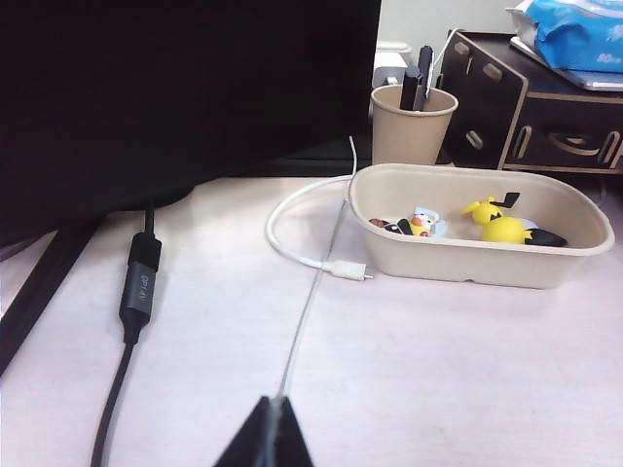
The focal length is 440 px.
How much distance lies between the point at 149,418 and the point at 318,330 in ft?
0.358

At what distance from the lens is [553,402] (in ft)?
0.824

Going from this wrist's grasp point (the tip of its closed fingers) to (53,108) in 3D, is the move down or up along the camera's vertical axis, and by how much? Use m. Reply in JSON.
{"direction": "up", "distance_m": 0.107}

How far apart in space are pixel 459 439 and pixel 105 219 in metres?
0.315

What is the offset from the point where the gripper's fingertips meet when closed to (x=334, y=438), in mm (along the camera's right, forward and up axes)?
(17, 132, -67)

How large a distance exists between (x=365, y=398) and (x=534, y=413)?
0.093 m

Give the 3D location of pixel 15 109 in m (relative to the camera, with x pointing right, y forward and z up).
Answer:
(-0.159, 0.231, 0.065)

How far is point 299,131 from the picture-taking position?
0.381 metres

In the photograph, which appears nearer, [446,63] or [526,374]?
[526,374]

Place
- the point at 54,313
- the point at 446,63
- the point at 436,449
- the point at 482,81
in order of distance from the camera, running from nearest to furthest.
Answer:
the point at 436,449 < the point at 54,313 < the point at 482,81 < the point at 446,63

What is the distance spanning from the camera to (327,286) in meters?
0.321

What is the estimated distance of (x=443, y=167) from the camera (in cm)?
37.6

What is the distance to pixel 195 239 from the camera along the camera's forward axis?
0.360 metres

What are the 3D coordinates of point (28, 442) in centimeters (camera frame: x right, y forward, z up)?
(-14.4, 21.7, -10.2)

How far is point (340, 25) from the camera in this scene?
0.348 meters

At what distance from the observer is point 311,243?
364mm

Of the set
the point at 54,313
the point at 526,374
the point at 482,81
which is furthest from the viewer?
the point at 482,81

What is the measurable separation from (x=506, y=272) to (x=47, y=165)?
0.998 feet

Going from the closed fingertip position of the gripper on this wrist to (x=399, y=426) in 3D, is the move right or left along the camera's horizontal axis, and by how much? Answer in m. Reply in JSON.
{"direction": "right", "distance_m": 0.051}

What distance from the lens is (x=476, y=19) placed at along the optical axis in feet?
1.792

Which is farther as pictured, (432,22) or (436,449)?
(432,22)

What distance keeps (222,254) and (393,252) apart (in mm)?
134

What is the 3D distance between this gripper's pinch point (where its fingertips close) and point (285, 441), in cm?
1.4

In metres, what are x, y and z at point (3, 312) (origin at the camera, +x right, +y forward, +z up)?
(-0.200, 0.281, -0.050)

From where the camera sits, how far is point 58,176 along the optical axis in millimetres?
265

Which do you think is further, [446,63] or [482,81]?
[446,63]

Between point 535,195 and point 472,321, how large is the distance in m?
0.140
